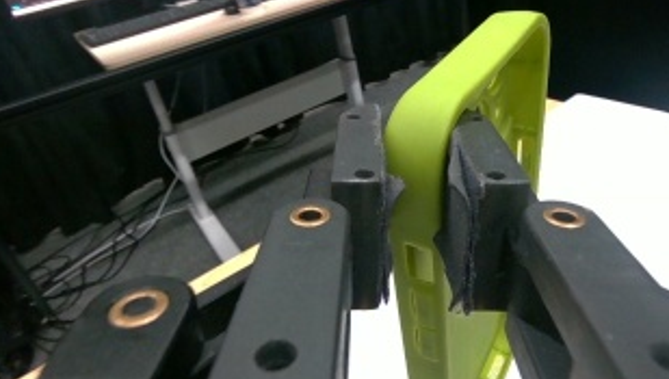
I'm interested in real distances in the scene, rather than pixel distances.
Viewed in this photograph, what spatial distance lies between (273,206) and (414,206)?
1748 millimetres

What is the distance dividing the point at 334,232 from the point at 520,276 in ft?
0.110

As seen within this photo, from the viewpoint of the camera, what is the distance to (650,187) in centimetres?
46.3

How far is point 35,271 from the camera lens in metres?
1.830

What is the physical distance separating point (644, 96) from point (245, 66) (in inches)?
60.20

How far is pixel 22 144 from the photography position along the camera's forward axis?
5.835ft

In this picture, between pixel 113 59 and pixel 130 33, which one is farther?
pixel 130 33

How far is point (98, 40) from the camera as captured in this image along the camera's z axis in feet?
4.299

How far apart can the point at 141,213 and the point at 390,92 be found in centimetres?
131.3

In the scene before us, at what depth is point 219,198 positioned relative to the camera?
6.516 feet

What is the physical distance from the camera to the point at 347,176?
8.3cm

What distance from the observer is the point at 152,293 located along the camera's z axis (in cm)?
6.6

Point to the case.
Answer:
[483,87]

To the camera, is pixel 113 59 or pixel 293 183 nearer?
pixel 113 59

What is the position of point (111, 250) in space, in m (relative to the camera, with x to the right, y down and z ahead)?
(-0.829, 0.224, 1.852)

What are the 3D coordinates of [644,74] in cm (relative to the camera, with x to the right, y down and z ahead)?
(84.9, -31.4, 119.7)

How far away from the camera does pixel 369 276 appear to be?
0.284ft
